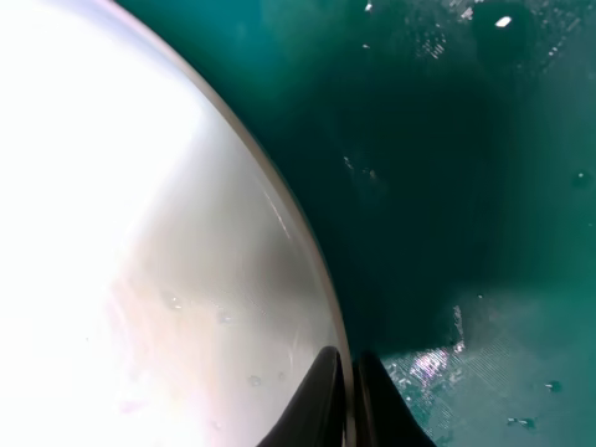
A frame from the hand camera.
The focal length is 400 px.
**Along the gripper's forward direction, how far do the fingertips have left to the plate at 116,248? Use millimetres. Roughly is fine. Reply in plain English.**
Approx. 18 mm.

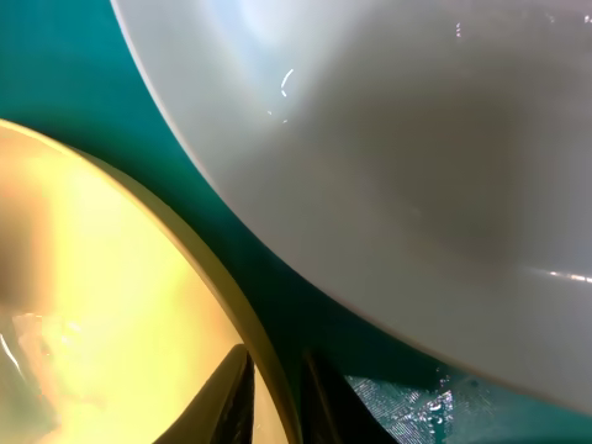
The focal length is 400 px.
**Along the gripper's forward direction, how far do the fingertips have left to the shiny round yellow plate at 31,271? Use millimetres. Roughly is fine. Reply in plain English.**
Approx. 33 mm.

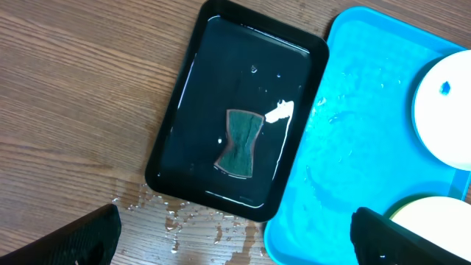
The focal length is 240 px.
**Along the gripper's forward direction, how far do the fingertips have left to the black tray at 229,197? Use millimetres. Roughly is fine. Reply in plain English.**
Approx. 207 mm.

